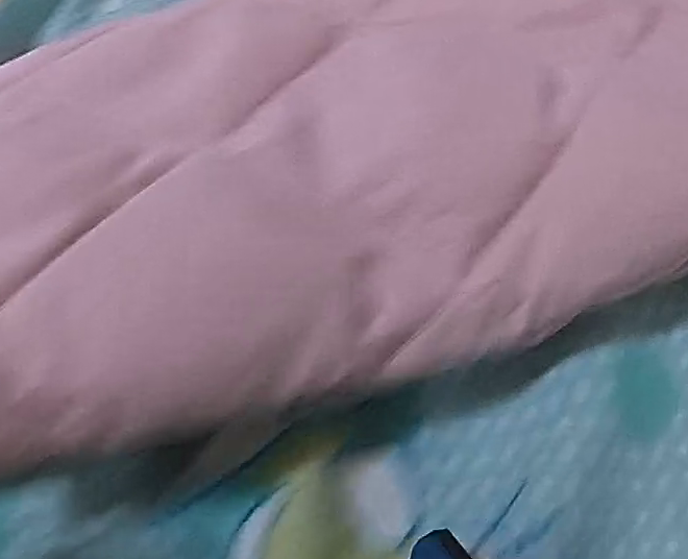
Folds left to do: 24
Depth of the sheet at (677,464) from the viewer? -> The depth of the sheet at (677,464) is 112 mm.
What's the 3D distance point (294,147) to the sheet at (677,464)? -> Straight-line distance, point (294,147) to the sheet at (677,464): 100 mm.
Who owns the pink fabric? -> Can't tell from the photo.
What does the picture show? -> A padded pink fabric item with seams lies on a teal patterned cloth, with a small dark object at the bottom edge.
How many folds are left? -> 24 folds
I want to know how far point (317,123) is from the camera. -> Seen from the camera, point (317,123) lies at a depth of 134 mm.
